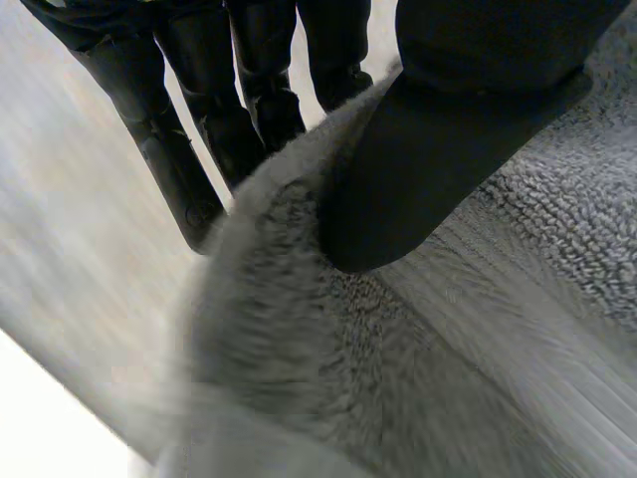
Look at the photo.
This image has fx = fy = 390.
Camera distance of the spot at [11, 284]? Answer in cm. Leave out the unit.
50.1
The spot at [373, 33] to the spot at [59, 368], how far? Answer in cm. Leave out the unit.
65.6
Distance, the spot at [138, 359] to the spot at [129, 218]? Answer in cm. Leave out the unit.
20.4
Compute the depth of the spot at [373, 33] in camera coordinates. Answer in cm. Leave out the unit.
57.8
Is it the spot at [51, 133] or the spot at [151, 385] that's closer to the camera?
spot at [51, 133]
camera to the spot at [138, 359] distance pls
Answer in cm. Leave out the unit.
56.0
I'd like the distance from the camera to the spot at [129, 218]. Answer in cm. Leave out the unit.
52.9
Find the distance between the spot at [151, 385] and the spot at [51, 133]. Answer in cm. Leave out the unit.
36.9
